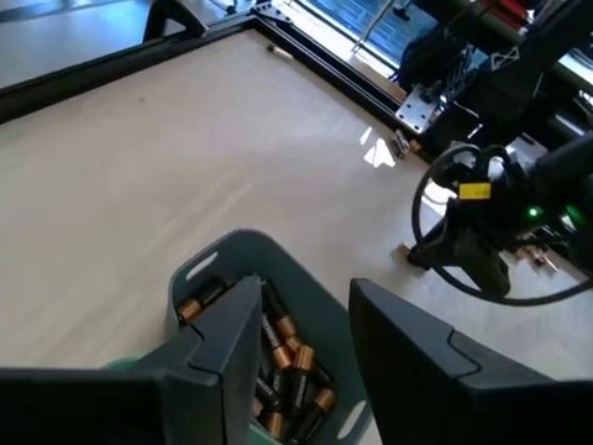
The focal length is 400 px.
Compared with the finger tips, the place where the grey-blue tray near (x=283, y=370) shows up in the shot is lower.
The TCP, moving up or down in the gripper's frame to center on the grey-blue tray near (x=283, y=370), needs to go 14.6 centimetres down.
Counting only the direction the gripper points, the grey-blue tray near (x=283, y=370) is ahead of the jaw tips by 14.6 centimetres.
